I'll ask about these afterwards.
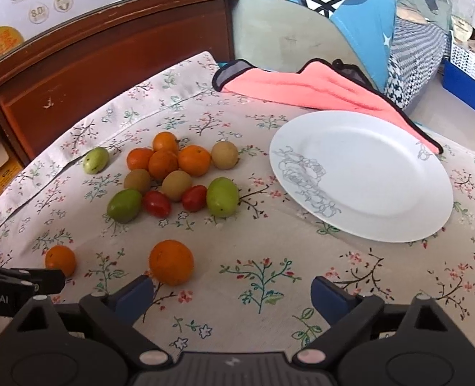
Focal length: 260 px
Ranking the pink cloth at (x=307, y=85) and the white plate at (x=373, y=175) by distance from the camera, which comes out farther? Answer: the pink cloth
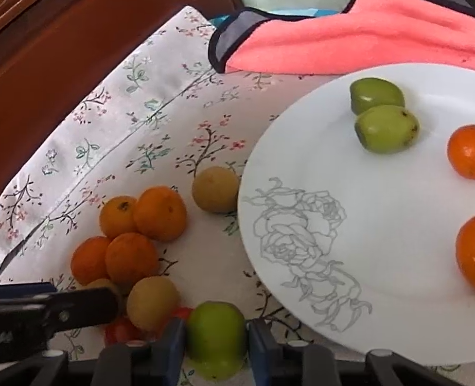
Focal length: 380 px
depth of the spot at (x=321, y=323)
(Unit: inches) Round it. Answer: about 6 inches
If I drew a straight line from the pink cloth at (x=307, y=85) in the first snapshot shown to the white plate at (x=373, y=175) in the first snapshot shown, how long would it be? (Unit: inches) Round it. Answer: about 7 inches
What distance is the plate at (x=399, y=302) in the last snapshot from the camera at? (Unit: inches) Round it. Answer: about 6 inches
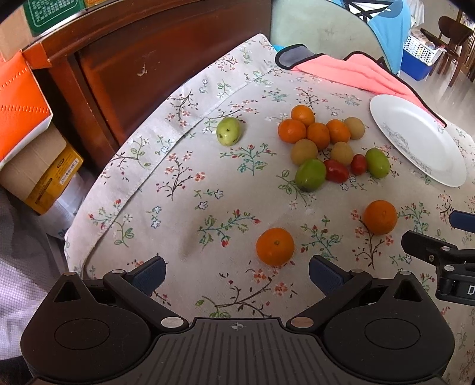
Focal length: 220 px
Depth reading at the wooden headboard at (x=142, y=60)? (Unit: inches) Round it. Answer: about 8 inches
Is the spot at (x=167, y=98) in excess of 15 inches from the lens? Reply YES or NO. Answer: NO
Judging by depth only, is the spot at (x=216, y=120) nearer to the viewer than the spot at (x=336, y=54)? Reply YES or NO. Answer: YES
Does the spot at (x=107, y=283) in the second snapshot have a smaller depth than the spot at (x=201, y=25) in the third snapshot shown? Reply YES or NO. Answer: YES
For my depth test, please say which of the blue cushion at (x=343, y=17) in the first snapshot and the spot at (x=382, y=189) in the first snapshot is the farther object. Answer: the blue cushion at (x=343, y=17) in the first snapshot
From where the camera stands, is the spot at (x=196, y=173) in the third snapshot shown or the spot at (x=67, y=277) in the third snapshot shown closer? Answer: the spot at (x=67, y=277) in the third snapshot shown
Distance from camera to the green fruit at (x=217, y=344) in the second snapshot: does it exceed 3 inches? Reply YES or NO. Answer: YES
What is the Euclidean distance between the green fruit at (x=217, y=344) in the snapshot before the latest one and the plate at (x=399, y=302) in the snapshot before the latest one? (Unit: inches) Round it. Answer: about 3 inches
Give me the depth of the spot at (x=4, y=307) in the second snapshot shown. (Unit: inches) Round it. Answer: about 5 inches
